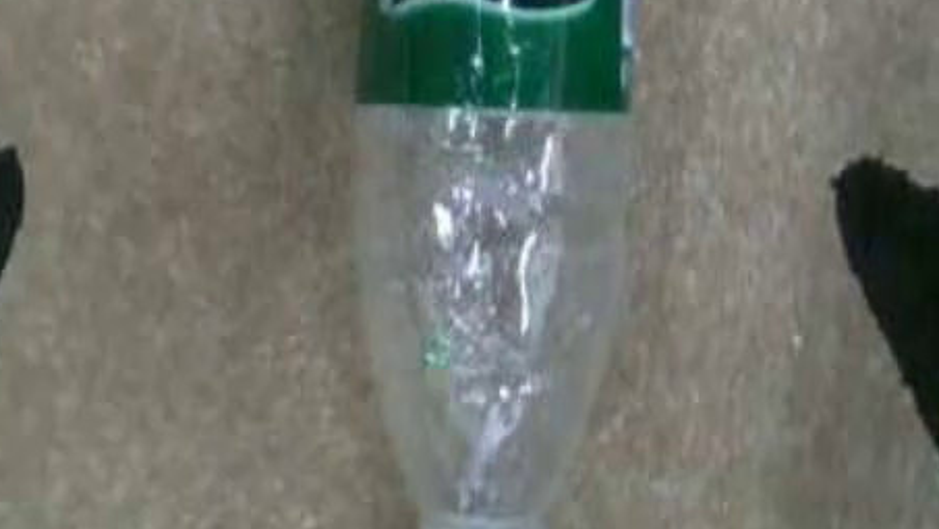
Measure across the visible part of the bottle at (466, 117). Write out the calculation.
True size ≈ 5.5 cm
Edges: (359, 115), (628, 122)
Size in pixels = √((628 − 359)² + (122 − 115)²) = 269 px
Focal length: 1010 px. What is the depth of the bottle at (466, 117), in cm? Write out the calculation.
Depth = focal length × true size ÷ size in pixels = 1010 × 5.5 ÷ 269 = 20.7 cm
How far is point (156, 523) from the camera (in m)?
0.237
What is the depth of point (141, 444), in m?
0.238
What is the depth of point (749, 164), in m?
0.275
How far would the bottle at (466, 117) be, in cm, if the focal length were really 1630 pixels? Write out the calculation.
Depth = focal length × true size ÷ size in pixels = 1630 × 5.5 ÷ 269 = 33.3 cm
